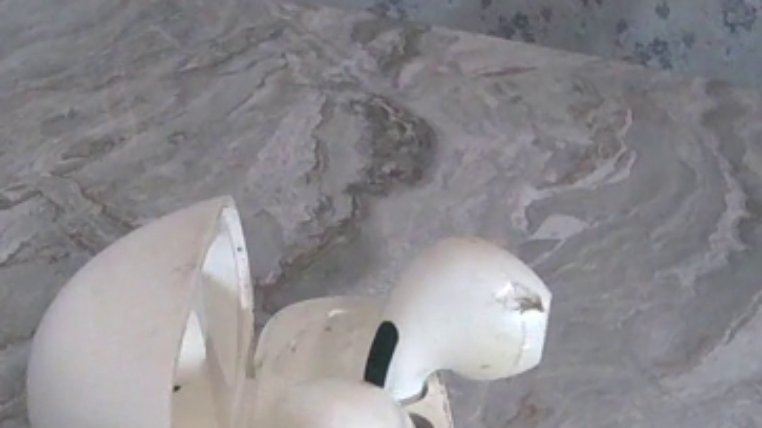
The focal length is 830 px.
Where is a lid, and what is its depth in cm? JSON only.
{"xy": [141, 347], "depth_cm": 6.5}
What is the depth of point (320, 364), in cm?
8.4
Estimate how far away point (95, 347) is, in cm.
6.7
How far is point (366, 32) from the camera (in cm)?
64.2
